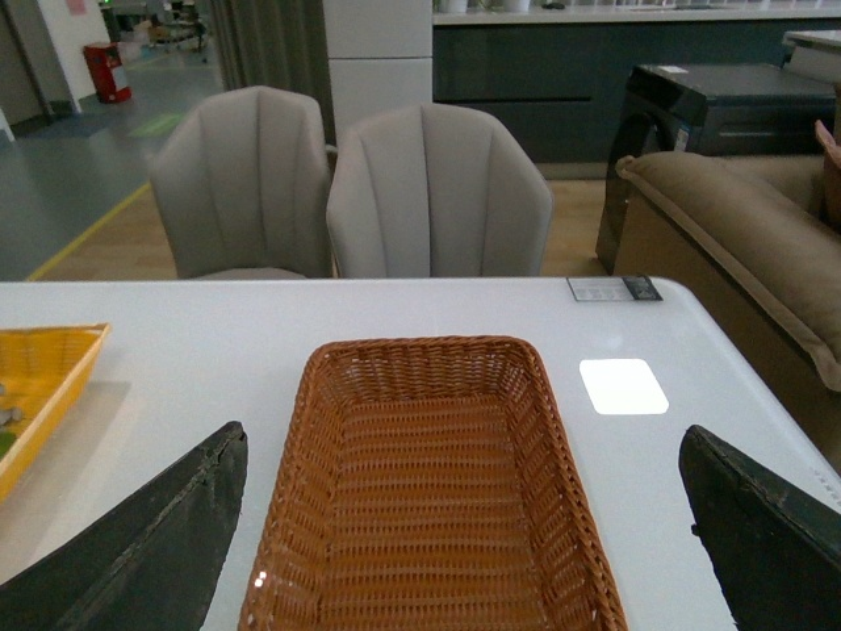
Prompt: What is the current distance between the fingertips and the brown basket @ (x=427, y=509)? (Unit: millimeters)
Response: 388 millimeters

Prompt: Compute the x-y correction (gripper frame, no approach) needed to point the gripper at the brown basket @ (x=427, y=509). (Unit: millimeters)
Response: left by 2 millimeters, down by 305 millimeters

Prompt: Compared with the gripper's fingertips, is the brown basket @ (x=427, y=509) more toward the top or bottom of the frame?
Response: bottom

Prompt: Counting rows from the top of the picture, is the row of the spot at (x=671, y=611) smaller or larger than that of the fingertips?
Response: larger

